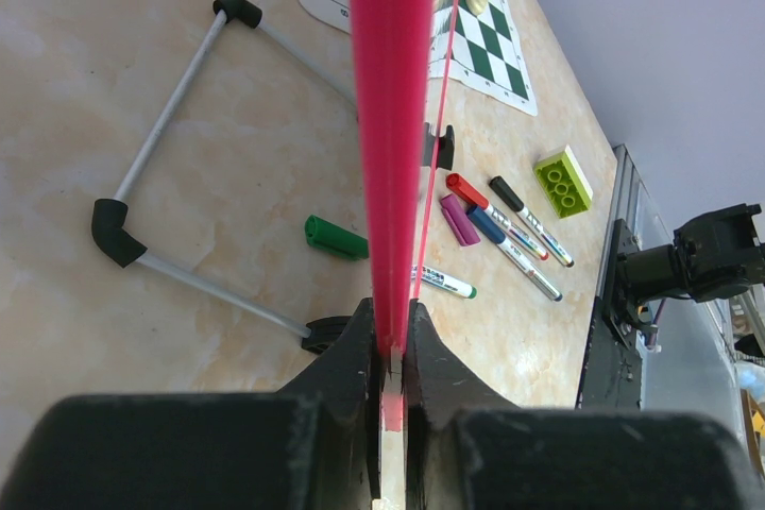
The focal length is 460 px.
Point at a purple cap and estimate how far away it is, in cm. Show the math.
Pixel: (463, 228)
Edge pixels: (445, 196), (471, 245)
Apparent size = sqrt((471 - 445)**2 + (245 - 196)**2) = 55 px
Real size ~ 4.1 cm
Distance from the camera = focal length * real size / apparent size = 460 * 4.1 / 55 = 34.3 cm
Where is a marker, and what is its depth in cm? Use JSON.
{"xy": [457, 185], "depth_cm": 34.7}
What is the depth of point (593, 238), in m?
0.554
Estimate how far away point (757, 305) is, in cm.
126.7
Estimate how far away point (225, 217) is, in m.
0.208
